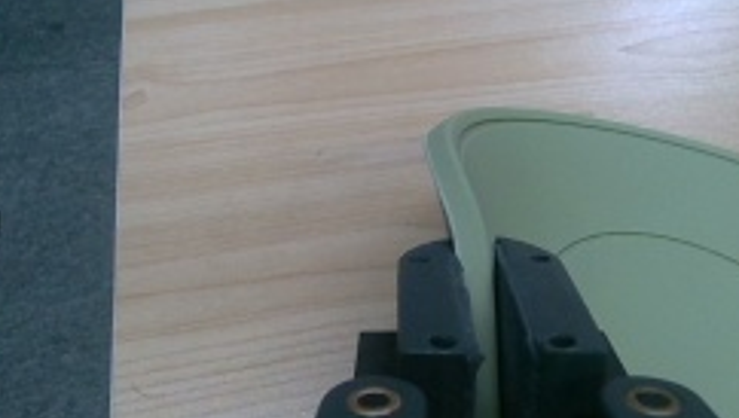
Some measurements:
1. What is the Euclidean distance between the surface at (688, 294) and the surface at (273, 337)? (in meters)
~0.104 m.
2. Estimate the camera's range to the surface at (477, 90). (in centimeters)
~21.0 cm.
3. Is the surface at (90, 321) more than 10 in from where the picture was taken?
Yes.
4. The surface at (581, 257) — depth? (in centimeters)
~16.5 cm.
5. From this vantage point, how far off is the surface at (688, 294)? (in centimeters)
~16.1 cm.
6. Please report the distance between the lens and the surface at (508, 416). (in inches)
~3.3 in.
